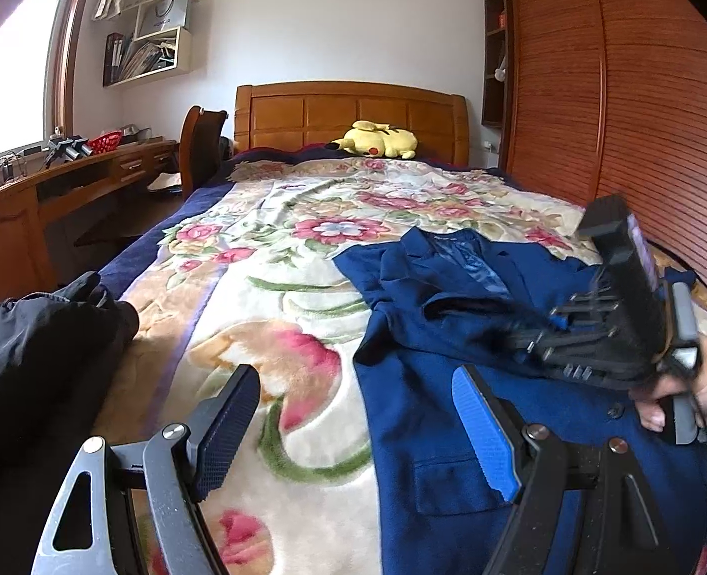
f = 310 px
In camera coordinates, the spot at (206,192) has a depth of 38.8 inches.
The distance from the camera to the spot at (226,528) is 5.4 inches.
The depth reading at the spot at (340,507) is 6.5 inches.
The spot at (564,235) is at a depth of 28.2 inches.
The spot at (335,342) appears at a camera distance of 12.7 inches.
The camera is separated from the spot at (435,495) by 6.3 inches.
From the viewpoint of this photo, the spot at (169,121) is 59.0 inches away.
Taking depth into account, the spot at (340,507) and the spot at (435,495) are 2.5 inches apart.
